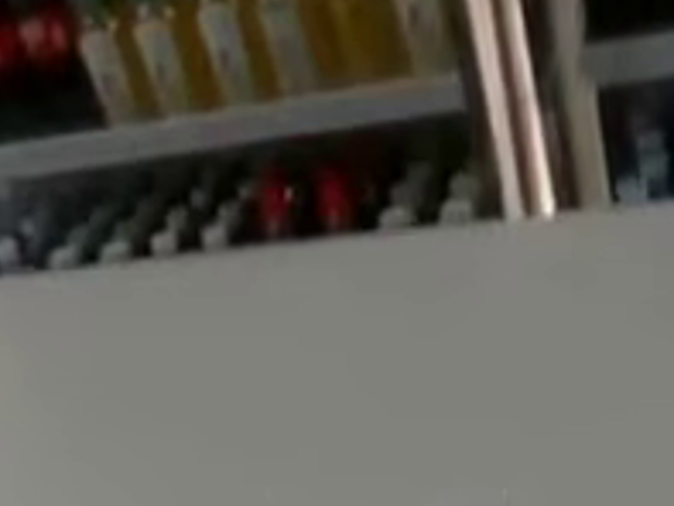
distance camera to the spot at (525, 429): 0.45 metres
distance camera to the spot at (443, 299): 0.57 metres
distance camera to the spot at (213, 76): 1.24 metres
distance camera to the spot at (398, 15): 1.14 metres
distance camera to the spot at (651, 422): 0.44 metres
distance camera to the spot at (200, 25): 1.21 metres
